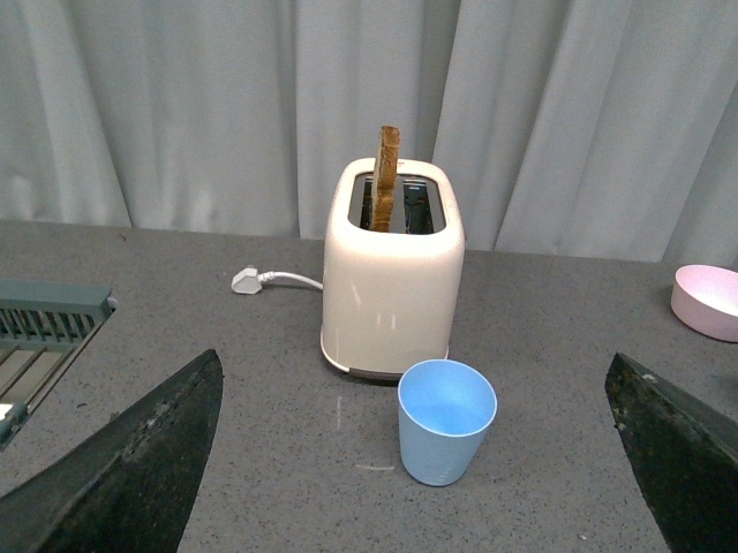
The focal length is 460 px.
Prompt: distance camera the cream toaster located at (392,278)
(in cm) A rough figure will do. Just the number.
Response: 40

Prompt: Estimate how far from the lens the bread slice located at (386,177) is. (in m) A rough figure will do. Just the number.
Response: 0.39

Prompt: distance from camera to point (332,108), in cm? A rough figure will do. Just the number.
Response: 62

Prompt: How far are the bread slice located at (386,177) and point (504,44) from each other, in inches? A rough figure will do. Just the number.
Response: 12

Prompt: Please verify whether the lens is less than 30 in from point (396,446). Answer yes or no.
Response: Yes

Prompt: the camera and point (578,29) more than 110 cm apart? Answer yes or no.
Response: No

